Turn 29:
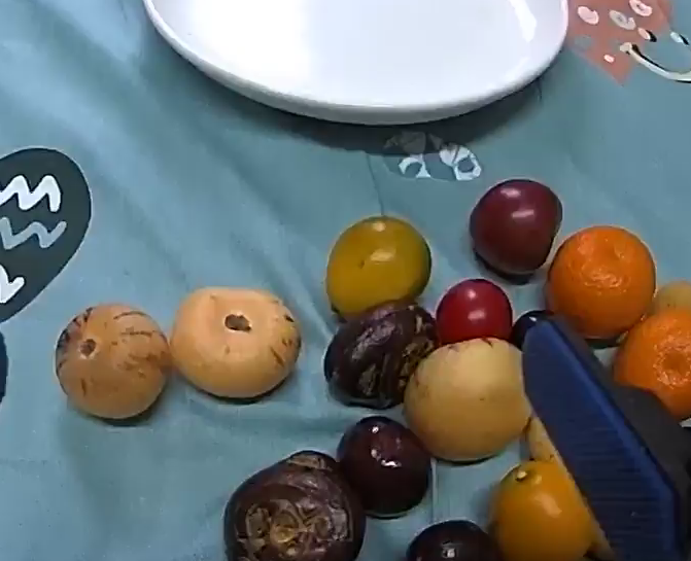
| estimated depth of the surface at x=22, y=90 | 30.2 cm. |
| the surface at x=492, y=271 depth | 27.2 cm. |
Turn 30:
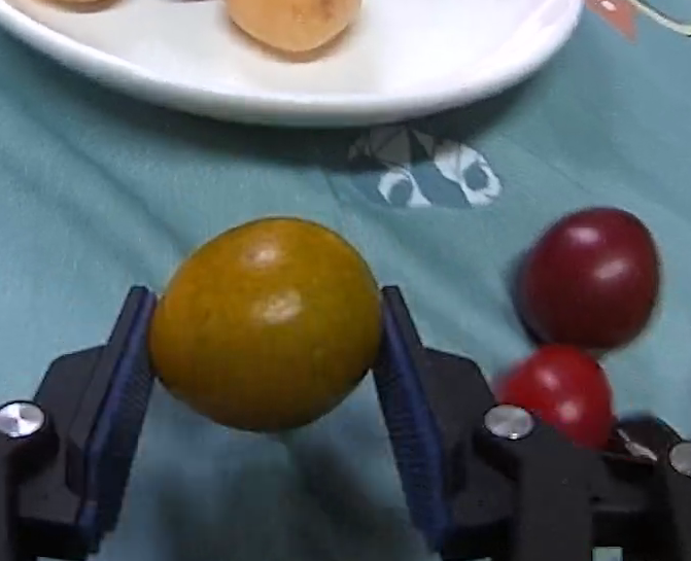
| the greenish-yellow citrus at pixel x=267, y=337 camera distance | 9.8 cm. |
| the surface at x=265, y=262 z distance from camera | 10.2 cm. |
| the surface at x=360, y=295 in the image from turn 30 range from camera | 10.8 cm. |
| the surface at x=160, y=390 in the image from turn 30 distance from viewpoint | 14.1 cm. |
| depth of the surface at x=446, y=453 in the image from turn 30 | 8.4 cm. |
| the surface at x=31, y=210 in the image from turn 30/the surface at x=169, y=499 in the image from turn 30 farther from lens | The surface at x=31, y=210 in the image from turn 30. |
